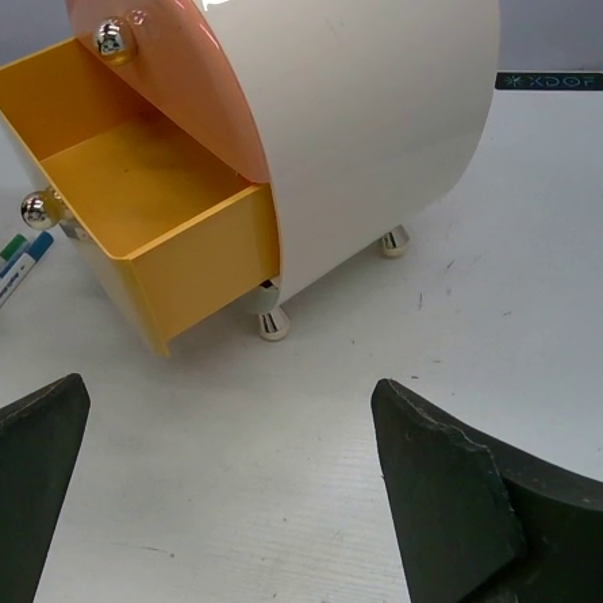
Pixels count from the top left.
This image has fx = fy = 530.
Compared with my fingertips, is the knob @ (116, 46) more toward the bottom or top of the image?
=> Top
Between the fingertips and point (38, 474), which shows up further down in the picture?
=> Point (38, 474)
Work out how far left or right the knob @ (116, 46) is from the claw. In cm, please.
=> Left by 6.4 centimeters
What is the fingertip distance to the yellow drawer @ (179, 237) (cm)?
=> 11.5 centimeters
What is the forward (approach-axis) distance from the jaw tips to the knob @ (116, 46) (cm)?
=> 20.3 centimeters
